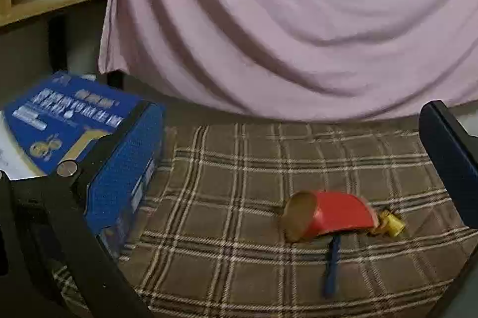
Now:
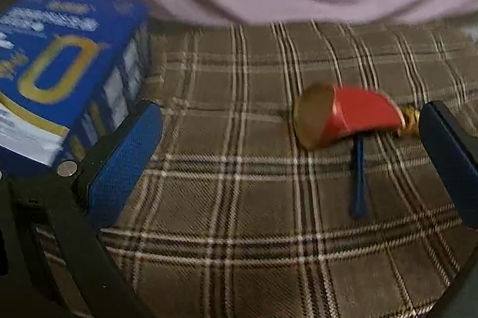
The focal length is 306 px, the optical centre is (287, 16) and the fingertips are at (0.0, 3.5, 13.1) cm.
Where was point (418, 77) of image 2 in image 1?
[396, 183]
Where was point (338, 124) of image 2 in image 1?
[319, 226]
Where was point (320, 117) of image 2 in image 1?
[305, 218]
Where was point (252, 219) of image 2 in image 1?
[242, 291]
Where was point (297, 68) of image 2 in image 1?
[290, 171]
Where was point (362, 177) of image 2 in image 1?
[335, 266]
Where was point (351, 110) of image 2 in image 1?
[331, 214]
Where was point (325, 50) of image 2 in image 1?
[316, 157]
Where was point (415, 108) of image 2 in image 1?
[390, 212]
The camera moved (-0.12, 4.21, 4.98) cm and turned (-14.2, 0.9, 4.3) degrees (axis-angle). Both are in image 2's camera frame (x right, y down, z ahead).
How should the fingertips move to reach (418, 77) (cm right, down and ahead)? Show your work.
Match in image 1: (396, 183)
Lens distortion: too large to triangulate
Estimated depth ≈ 29.8 cm
Right of the camera ≈ 13.8 cm
Down from the camera ≈ 6.5 cm
From the fingertips = (right, down, depth) - fingertips = (13.8, 6.5, 29.8) - (0.0, 3.5, 13.1) = (13.8, 3.0, 16.7) cm
If I closed now, would that point be between the fingertips? no
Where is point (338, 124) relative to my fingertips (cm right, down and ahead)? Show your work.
Match in image 1: (319, 226)
Lens distortion: too large to triangulate
Estimated depth ≈ 20.0 cm
Right of the camera ≈ 3.5 cm
Down from the camera ≈ 7.5 cm
From the fingertips = (right, down, depth) - fingertips = (3.5, 7.5, 20.0) - (0.0, 3.5, 13.1) = (3.5, 4.0, 6.9) cm
If I closed now, would that point be between the fingertips? no
